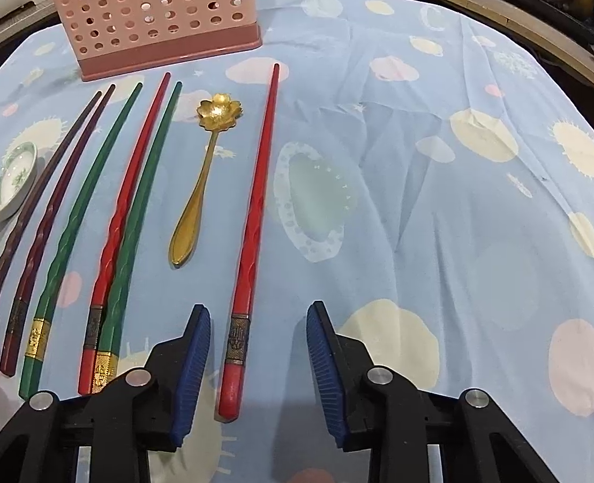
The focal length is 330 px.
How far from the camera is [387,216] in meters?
0.153

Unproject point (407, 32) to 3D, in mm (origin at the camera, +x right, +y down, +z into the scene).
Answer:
(122, -213, 282)

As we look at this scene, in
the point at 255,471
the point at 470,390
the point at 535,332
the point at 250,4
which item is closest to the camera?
the point at 470,390

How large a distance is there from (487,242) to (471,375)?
0.213 ft

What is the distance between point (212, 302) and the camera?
0.130m

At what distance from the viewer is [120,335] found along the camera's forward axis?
119 mm

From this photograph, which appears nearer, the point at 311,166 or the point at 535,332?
the point at 535,332

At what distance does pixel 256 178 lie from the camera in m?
0.166

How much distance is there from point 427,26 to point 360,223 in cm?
29.4

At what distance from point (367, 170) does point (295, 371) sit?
0.349ft

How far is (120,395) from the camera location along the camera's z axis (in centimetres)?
6.6

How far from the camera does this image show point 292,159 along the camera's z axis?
17.5 cm

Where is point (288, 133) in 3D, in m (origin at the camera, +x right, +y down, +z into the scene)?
(-0.004, -0.063, 0.187)

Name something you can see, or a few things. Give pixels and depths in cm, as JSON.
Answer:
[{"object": "lone red chopstick", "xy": [255, 222], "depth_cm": 15.1}]

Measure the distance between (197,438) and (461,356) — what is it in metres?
0.105

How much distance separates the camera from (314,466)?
9.7 centimetres

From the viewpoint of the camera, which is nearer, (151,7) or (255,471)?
(255,471)

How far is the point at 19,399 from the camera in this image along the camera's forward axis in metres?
0.097
